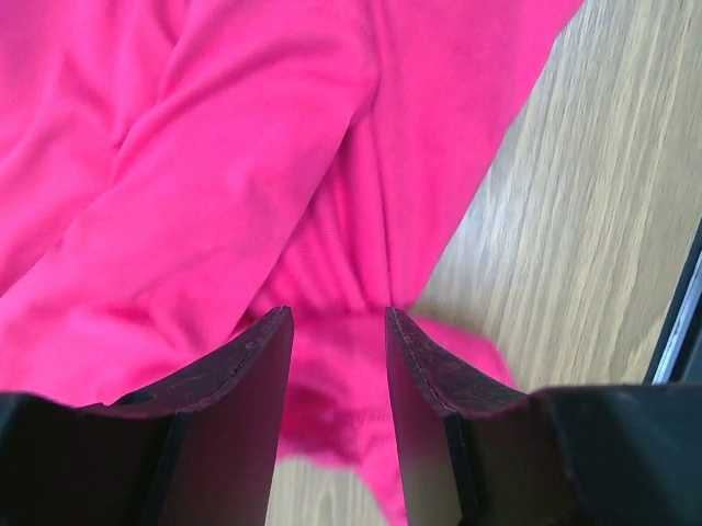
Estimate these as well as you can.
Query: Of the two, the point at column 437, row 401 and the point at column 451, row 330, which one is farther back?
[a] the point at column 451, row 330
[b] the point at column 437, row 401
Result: a
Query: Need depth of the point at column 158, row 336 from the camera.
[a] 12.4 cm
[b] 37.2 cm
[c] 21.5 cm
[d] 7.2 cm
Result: c
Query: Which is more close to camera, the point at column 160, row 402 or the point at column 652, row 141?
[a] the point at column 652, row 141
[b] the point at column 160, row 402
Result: b
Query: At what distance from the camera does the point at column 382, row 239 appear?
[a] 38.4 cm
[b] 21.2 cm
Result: b
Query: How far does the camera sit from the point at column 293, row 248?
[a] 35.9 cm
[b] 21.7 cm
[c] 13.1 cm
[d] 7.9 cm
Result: b
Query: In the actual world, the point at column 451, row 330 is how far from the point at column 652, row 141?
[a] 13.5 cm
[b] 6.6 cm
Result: a
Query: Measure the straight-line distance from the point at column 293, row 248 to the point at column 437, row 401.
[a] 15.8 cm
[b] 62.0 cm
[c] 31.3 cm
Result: a
